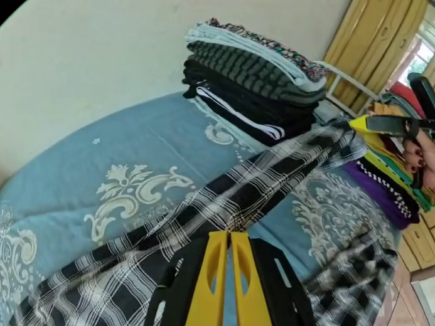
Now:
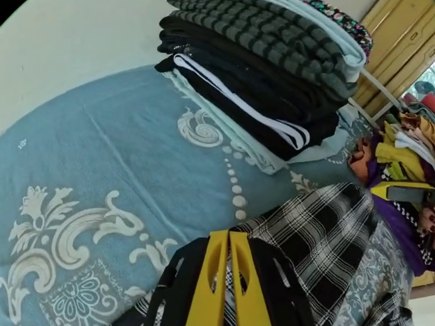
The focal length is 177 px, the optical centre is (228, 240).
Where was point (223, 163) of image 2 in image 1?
[234, 152]
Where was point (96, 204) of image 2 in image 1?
[164, 172]
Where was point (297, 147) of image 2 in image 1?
[276, 138]
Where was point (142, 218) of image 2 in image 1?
[191, 178]
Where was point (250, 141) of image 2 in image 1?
[249, 139]
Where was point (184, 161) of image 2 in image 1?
[212, 152]
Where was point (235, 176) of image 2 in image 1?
[242, 159]
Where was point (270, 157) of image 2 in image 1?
[262, 146]
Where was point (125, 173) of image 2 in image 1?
[179, 158]
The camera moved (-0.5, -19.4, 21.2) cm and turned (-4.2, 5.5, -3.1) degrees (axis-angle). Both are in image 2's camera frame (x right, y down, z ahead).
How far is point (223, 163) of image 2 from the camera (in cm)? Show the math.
Match in image 1: (234, 152)
Lens distortion: too large to triangulate
Estimated depth ≈ 35.1 cm
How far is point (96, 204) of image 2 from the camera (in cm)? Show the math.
Match in image 1: (164, 172)
Lens distortion: too large to triangulate
Estimated depth ≈ 25.3 cm
